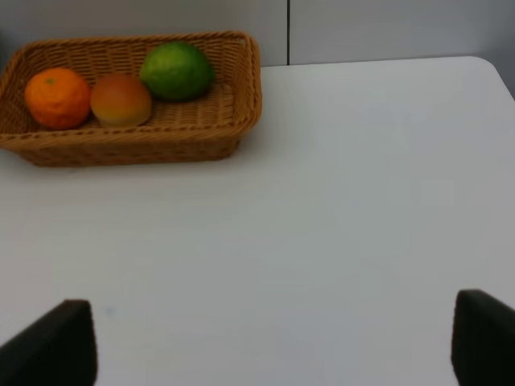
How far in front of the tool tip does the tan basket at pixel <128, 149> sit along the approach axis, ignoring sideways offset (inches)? 15.5 in ahead.
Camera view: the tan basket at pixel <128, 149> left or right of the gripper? From what I can see, left.
